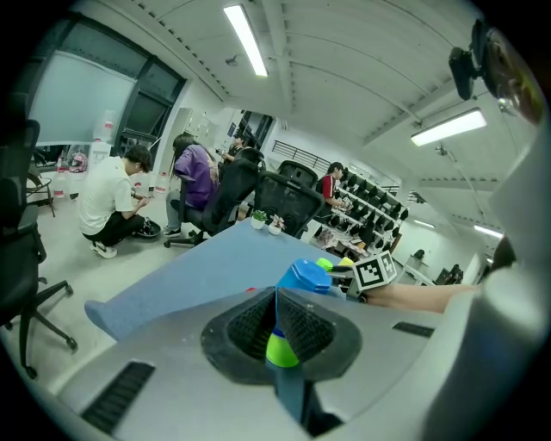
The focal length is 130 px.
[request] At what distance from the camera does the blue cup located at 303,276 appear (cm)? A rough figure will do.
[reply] About 12 cm.
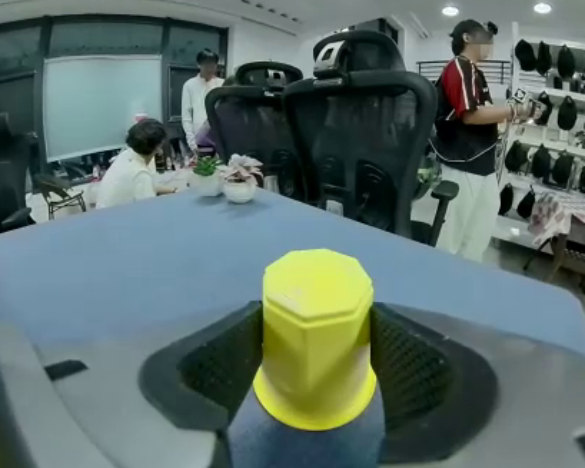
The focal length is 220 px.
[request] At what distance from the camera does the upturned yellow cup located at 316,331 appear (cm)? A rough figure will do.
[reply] About 8 cm.
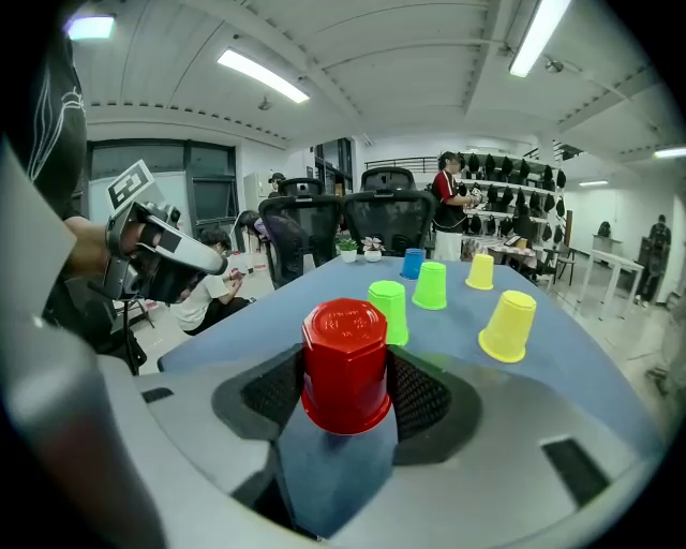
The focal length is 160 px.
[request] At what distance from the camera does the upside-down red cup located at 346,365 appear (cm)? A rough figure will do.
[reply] About 7 cm.
